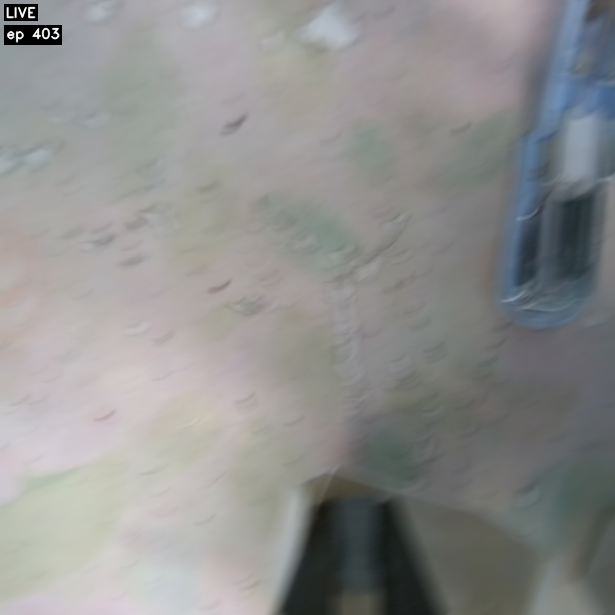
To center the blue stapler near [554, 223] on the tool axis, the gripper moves 64 millimeters to the right and 65 millimeters up.
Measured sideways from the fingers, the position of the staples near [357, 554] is 2 millimeters to the right.
